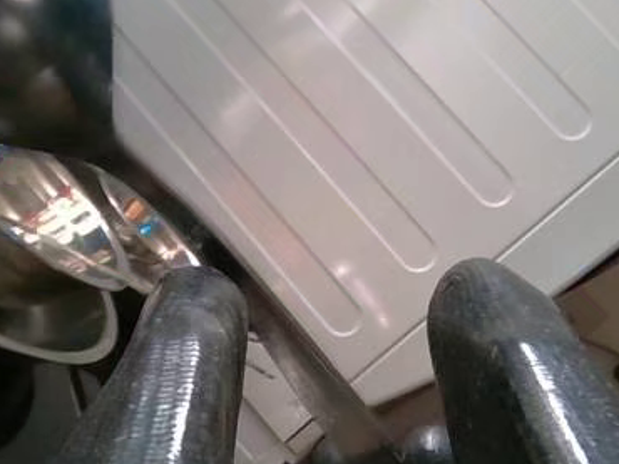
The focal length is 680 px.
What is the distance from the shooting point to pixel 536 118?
555mm

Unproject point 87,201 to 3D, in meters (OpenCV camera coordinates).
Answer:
(-0.116, -0.016, 0.348)

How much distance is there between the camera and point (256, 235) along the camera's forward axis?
58.6cm

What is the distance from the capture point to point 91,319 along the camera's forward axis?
0.31 metres

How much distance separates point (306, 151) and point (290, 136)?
0.02 metres

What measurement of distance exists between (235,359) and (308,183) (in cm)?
51.3

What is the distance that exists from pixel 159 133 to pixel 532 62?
1.049ft

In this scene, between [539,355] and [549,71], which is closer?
[539,355]

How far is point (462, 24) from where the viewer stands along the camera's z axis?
569 mm

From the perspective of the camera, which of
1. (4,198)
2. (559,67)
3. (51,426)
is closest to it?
(51,426)

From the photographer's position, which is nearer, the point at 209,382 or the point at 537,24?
the point at 209,382

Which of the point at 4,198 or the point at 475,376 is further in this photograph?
the point at 4,198

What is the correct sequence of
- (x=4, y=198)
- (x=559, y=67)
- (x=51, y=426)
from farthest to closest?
1. (x=559, y=67)
2. (x=4, y=198)
3. (x=51, y=426)

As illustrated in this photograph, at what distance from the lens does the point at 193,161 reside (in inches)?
23.30

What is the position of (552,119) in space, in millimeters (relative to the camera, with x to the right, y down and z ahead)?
(196, -90, 552)

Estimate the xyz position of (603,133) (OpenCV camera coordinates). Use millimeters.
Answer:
(233, -78, 542)

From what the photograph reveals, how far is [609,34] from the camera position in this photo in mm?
541

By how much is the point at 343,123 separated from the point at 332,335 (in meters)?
0.18

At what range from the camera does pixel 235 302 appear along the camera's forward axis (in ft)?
0.30

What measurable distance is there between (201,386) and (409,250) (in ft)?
1.72

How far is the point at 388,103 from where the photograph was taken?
1.945 feet

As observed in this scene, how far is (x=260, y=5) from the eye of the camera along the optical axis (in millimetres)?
603

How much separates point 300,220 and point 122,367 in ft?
1.69
